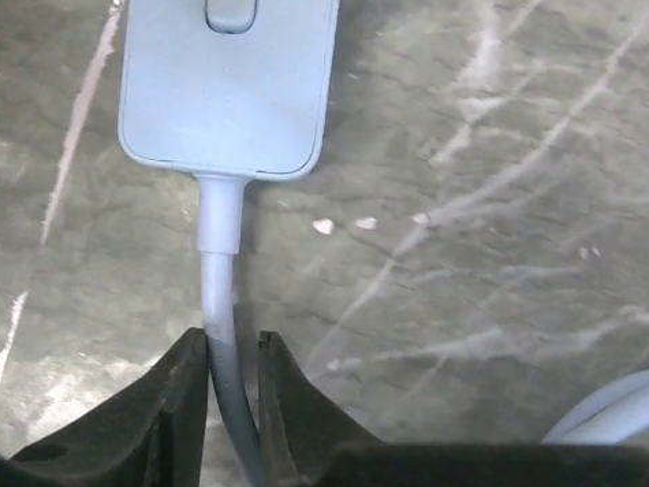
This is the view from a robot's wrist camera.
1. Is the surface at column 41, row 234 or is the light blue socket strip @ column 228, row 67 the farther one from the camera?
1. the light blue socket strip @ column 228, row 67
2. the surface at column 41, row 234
2
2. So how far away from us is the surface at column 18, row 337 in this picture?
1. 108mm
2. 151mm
2
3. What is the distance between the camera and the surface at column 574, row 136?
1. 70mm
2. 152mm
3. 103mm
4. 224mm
2
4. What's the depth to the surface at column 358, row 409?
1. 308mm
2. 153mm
2
